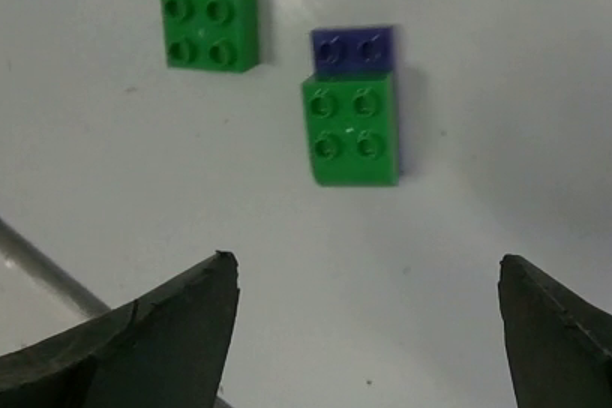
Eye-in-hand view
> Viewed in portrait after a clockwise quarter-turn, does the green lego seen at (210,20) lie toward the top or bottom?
Top.
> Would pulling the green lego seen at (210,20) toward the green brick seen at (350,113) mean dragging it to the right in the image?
Yes.
